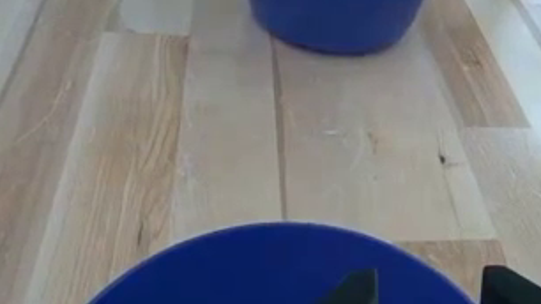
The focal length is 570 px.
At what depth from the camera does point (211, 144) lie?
0.882ft

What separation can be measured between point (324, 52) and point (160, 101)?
93mm

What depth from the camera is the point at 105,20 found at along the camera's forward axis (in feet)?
1.122

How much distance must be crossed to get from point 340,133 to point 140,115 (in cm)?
9.3

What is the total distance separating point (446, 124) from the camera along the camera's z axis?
0.936ft

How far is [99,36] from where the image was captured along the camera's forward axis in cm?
33.0

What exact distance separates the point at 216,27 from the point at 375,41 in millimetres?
93

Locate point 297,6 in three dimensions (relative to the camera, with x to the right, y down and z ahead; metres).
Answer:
(0.016, -0.076, 0.308)

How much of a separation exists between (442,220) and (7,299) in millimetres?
164

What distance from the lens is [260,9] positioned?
13.16 inches

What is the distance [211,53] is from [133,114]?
0.202 feet

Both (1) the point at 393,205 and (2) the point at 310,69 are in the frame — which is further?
(2) the point at 310,69

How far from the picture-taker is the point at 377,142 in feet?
0.898

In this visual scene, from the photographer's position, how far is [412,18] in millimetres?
315

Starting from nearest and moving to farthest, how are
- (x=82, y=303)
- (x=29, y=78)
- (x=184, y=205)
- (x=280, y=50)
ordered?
(x=82, y=303) < (x=184, y=205) < (x=29, y=78) < (x=280, y=50)

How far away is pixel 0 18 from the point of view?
1.107 ft

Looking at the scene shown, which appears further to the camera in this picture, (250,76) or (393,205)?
(250,76)

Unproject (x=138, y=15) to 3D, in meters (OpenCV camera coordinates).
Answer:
(-0.071, -0.076, 0.347)

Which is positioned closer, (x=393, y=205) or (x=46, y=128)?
(x=393, y=205)

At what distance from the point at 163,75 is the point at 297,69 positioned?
6.8cm

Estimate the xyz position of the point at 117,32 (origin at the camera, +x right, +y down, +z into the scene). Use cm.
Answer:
(-7.9, -6.3, 33.4)

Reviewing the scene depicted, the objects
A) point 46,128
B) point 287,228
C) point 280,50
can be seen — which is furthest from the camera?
point 280,50

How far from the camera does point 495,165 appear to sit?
263 mm
